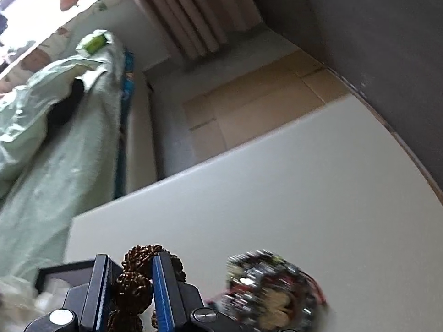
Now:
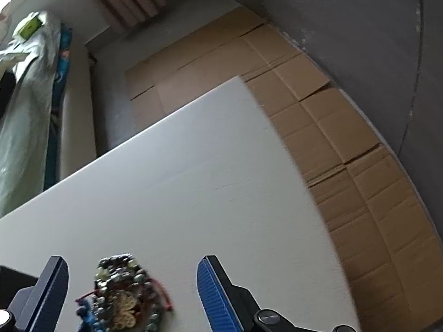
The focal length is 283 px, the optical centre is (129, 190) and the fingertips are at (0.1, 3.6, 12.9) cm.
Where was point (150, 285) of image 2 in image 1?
[304, 278]
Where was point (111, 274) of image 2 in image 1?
[249, 271]
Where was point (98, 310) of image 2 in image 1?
[241, 308]
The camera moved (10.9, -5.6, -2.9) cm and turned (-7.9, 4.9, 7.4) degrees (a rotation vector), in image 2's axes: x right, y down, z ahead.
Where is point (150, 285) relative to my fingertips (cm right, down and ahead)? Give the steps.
Match in image 1: (304, 278)
Lens distortion: too large to triangulate
Depth ≈ 23.4 cm
Right of the camera ≈ 1.8 cm
Down from the camera ≈ 8.1 cm
From the fingertips = (right, down, depth) − fingertips = (1.8, 8.1, 23.4) − (0.1, 3.6, 12.9) = (1.7, 4.5, 10.5) cm
Would closing now pinch that exact spot? no
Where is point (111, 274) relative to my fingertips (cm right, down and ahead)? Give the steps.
Match in image 1: (249, 271)
Lens distortion: too large to triangulate
Depth ≈ 26.6 cm
Right of the camera ≈ -1.7 cm
Down from the camera ≈ 8.1 cm
From the fingertips = (right, down, depth) − fingertips = (-1.7, 8.1, 26.6) − (0.1, 3.6, 12.9) = (-1.8, 4.5, 13.7) cm
Would closing now pinch that exact spot? no
